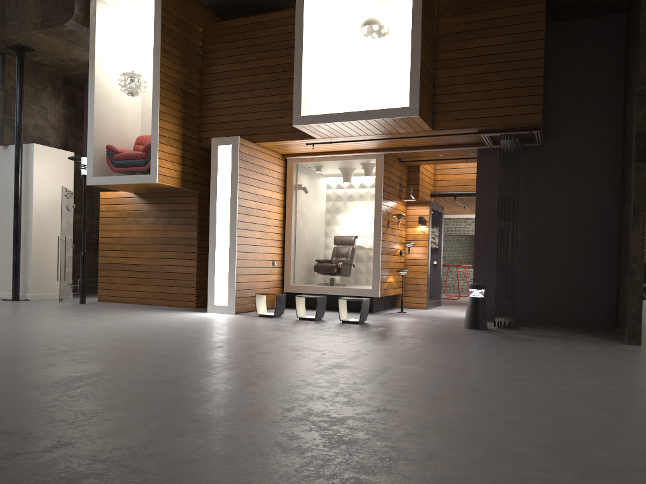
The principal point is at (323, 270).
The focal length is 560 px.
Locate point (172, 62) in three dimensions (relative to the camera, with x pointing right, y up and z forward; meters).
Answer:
(-2.63, 3.63, 9.76)

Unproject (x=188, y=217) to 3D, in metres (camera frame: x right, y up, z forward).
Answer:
(-2.56, 1.01, 10.68)

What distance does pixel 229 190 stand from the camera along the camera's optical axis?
9.71m

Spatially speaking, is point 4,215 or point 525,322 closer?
point 525,322

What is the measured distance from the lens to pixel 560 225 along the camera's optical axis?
9.33 meters

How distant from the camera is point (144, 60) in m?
11.1

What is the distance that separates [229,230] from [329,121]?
2.64 m

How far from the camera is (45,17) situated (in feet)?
33.4

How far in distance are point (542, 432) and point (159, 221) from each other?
9.09 m

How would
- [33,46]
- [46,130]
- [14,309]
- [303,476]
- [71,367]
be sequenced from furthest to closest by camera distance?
[46,130]
[33,46]
[14,309]
[71,367]
[303,476]

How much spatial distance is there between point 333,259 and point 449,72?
481 cm

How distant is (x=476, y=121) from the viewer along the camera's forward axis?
27.9 ft

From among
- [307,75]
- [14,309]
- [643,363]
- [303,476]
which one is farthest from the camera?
[14,309]

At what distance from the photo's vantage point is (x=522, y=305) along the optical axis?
9580 millimetres

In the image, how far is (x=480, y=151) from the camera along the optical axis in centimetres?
985

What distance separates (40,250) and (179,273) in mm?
3257

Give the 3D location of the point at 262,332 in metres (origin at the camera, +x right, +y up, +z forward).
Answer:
(-0.80, -0.83, 7.39)

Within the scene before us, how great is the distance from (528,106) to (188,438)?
7235 mm

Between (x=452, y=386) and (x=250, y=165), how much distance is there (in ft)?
21.8

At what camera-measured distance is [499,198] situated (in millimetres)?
8593

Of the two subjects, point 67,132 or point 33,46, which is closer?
point 33,46

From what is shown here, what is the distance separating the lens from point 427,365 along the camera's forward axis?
17.3 ft

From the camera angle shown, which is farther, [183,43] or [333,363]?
[183,43]
